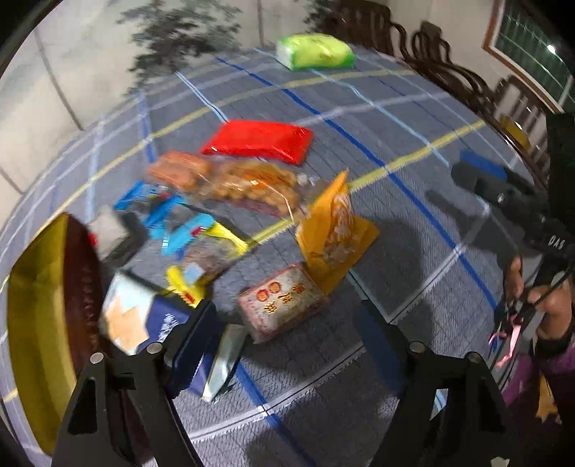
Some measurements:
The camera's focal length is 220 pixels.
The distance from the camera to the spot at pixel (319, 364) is 12.9 cm.
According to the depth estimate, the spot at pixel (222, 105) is 25.8 cm from the camera.
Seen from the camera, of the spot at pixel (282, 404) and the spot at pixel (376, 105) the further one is the spot at pixel (376, 105).
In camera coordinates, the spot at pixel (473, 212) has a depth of 18.1 cm.
